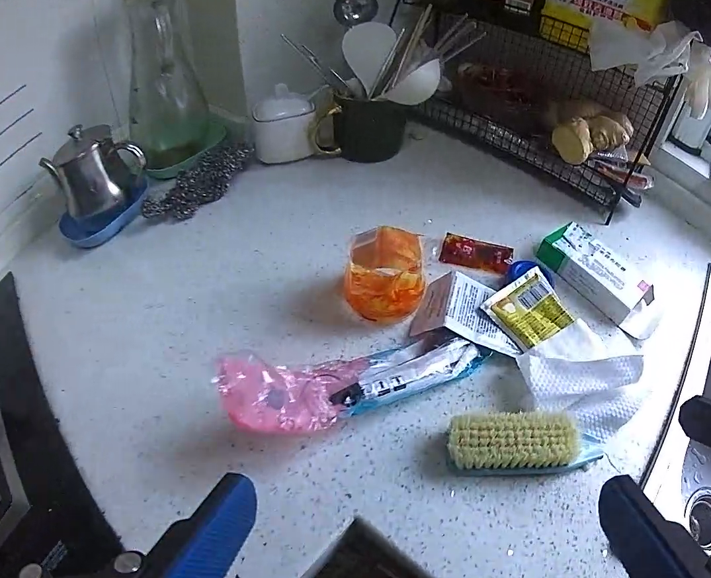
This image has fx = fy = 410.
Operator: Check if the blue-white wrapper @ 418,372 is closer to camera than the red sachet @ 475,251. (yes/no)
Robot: Yes
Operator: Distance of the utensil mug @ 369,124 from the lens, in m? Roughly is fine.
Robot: 0.44 m
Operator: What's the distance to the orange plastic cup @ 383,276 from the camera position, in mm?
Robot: 281 mm
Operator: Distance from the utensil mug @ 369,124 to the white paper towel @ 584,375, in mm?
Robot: 349 mm
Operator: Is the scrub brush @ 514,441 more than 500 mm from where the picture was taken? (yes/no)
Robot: No
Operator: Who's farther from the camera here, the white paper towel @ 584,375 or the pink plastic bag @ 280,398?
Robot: The white paper towel
